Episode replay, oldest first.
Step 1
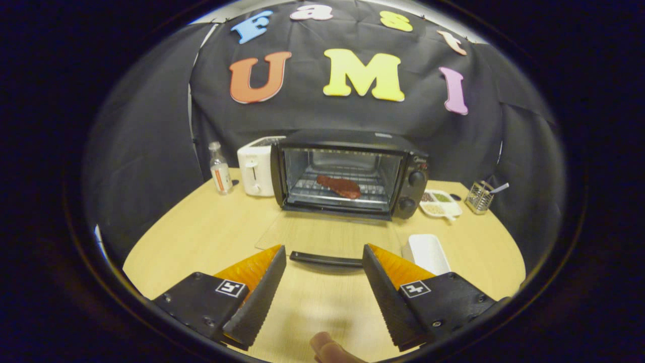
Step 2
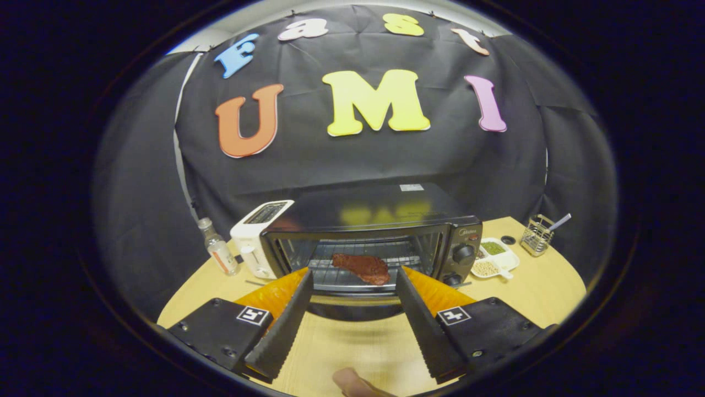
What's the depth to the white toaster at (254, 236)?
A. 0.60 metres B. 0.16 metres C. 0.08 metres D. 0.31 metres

D

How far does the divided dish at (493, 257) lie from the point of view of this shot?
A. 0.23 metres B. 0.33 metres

B

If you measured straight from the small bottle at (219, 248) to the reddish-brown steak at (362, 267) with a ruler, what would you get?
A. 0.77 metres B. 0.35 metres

B

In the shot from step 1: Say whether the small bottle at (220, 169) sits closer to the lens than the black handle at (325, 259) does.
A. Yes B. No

B

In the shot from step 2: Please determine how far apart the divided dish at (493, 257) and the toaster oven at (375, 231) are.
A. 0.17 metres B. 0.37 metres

B

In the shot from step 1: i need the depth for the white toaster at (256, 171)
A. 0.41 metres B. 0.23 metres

A

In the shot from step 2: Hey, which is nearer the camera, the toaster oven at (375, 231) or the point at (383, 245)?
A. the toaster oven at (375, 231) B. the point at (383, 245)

A

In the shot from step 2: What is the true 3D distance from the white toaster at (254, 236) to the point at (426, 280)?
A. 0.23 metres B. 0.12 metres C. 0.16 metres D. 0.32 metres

D

